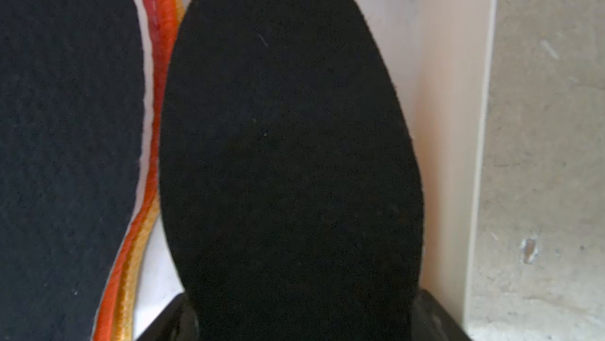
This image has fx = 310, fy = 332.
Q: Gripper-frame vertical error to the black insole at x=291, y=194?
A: 0.031 metres up
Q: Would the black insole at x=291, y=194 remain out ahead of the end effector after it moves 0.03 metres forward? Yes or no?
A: No
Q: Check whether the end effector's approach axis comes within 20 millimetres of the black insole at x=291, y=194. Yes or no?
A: No
